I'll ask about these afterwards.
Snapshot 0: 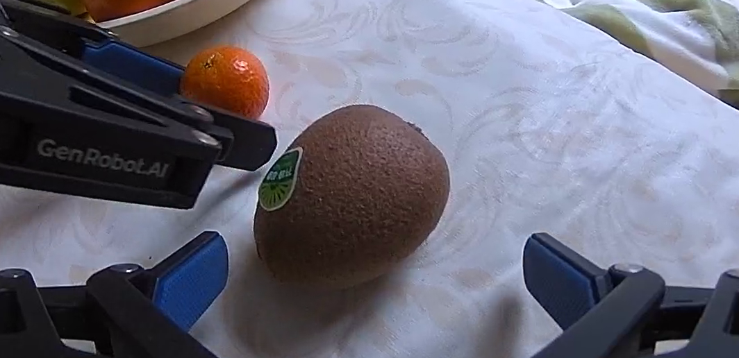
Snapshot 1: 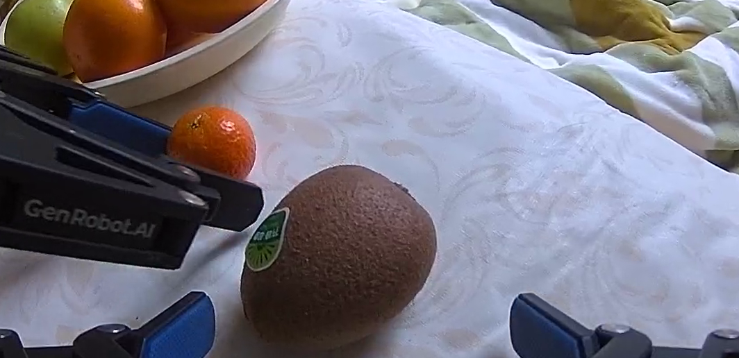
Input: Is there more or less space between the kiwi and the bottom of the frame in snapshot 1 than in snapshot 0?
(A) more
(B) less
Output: B
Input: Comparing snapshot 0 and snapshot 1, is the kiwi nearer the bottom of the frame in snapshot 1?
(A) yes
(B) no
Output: A
